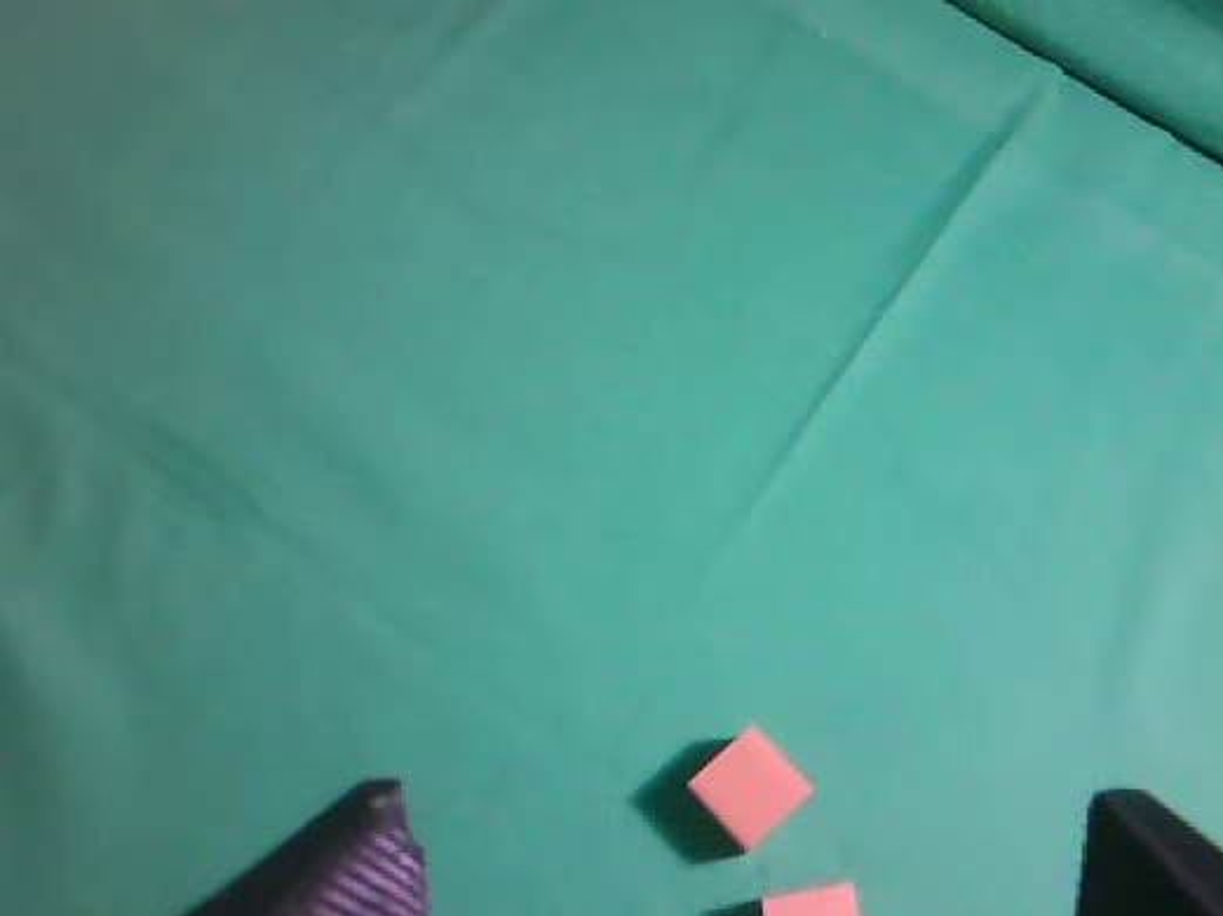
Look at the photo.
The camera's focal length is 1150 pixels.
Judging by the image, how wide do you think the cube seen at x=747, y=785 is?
1.2 inches

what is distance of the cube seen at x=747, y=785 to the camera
15.1 inches

